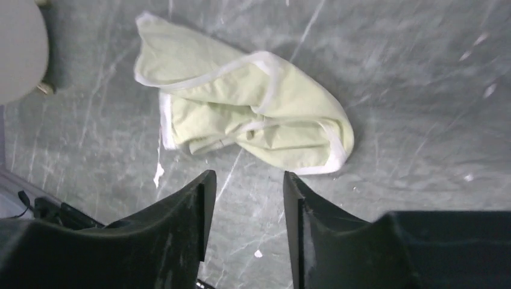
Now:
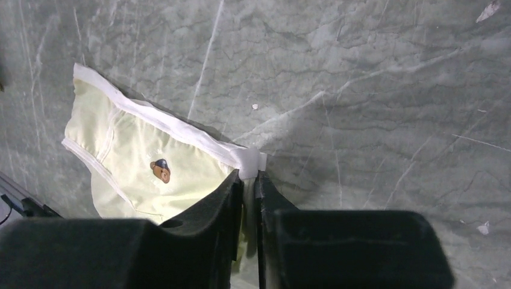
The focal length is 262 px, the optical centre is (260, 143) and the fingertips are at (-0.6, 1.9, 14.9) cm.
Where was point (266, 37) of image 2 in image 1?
[332, 62]
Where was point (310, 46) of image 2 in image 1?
[363, 68]
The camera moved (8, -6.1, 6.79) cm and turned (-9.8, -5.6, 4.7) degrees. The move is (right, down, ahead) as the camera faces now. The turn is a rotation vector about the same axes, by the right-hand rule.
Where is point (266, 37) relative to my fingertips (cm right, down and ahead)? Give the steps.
Match in image 1: (332, 62)
Lens distortion: small
With the camera's turn undone = (332, 62) rotated by (9.8, 5.6, -4.7) degrees = (357, -2)
Disparity in x = 357 - 266 = 91 px
Pixels from centre = 357 - 260 = 97 px
Depth = (focal length * move right - pixels from centre * move ahead) / disparity = (262 * 8 - 97 * 6.79) / 91 = (2096 - 658.63) / 91 = 1437.37 / 91 = 15.8 cm
Right of the camera = (x - centre x) * depth / focal length = (266 - 260) * 15.8 / 262 = 0.4 cm
Down from the camera = (y - centre y) * depth / focal length = (37 - 143) * 15.8 / 262 = -6.4 cm
From the fingertips = (right, down, depth) - fingertips = (0.4, -6.4, 15.8) - (-0.6, 1.9, 14.9) = (1.0, -8.3, 0.9) cm
Between the fingers? no
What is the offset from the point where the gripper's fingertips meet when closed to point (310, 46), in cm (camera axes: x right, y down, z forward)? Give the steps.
Match in image 1: (363, 68)
Lens distortion: small
With the camera's turn undone = (363, 68) rotated by (9.8, 5.6, -4.7) degrees = (393, 1)
Disparity in x = 393 - 310 = 83 px
Pixels from centre = 393 - 260 = 133 px
Depth = (focal length * move right - pixels from centre * move ahead) / disparity = (262 * 8 - 133 * 6.79) / 83 = (2096 - 903.07) / 83 = 1192.93 / 83 = 14.4 cm
Right of the camera = (x - centre x) * depth / focal length = (310 - 260) * 14.4 / 262 = 2.7 cm
Down from the camera = (y - centre y) * depth / focal length = (46 - 143) * 14.4 / 262 = -5.3 cm
From the fingertips = (right, down, depth) - fingertips = (2.7, -5.3, 14.4) - (-0.6, 1.9, 14.9) = (3.3, -7.2, -0.5) cm
Between the fingers? no
